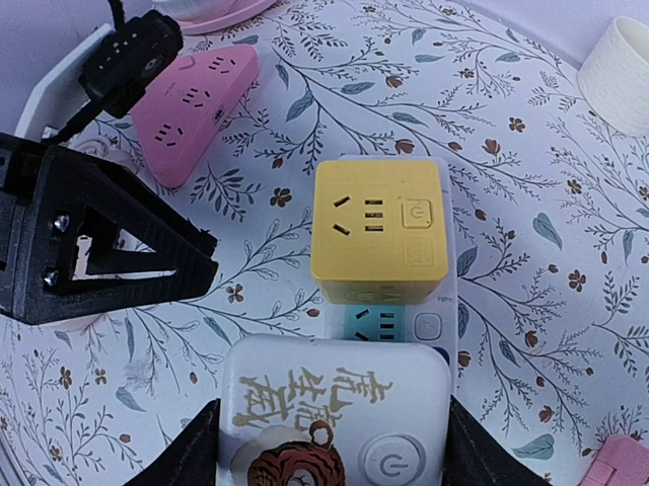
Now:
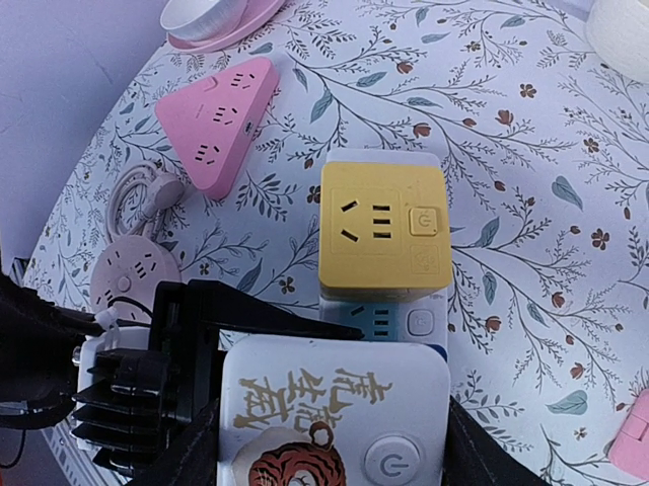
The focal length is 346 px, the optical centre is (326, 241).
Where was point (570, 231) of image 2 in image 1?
[548, 269]
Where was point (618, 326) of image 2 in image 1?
[588, 370]
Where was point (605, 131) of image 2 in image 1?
[589, 175]
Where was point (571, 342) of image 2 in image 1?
[541, 384]
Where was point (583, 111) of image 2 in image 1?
[569, 153]
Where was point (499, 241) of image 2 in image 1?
[475, 272]
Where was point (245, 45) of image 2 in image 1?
[230, 33]
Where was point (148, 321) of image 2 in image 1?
hidden
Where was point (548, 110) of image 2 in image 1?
[534, 147]
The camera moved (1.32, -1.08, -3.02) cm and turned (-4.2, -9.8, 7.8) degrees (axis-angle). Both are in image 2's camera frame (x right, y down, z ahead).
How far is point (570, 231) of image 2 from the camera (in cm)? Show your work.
Match in image 1: (548, 269)
Lens distortion: too large to triangulate
Estimated depth ≈ 21.6 cm
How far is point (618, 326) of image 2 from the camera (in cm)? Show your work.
Match in image 1: (588, 370)
Lens distortion: too large to triangulate
Estimated depth ≈ 18.7 cm
